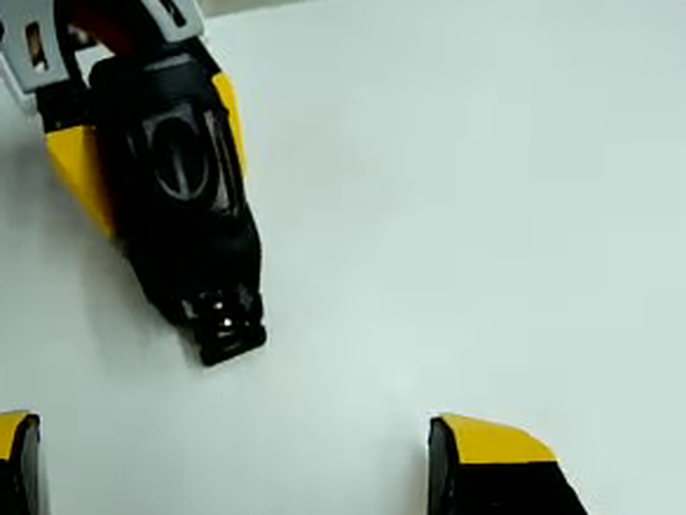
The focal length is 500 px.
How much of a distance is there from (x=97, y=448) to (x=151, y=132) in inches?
4.45

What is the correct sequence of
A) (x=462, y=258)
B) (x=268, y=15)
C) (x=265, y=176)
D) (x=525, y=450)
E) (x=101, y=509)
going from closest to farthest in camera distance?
(x=525, y=450), (x=101, y=509), (x=462, y=258), (x=265, y=176), (x=268, y=15)

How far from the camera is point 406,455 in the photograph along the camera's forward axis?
0.154 m

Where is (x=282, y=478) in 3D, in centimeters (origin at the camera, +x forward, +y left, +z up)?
(14.7, 1.6, -7.1)

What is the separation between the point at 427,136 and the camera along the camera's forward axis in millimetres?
300

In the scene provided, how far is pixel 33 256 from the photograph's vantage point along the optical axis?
0.713 ft

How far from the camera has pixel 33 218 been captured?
0.239 meters

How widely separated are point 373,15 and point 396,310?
0.422 metres

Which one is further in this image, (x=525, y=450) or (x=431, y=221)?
(x=431, y=221)

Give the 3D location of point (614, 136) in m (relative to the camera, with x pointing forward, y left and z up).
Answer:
(0.299, -0.191, 0.072)

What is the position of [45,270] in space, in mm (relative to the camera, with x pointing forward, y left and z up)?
(210, 142, -11)

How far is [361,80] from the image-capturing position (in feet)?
1.200

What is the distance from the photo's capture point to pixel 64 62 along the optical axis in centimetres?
18.7

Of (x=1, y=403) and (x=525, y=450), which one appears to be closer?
(x=525, y=450)

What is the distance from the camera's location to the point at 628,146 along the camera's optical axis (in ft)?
0.949

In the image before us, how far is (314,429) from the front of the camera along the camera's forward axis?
0.527 ft

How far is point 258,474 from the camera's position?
0.148 metres

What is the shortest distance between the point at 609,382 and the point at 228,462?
141mm

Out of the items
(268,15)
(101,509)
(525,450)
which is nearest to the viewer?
(525,450)

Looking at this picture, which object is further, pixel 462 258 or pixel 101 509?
pixel 462 258

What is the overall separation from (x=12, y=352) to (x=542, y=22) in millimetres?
572

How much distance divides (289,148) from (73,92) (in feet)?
0.448

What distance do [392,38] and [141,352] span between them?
383mm
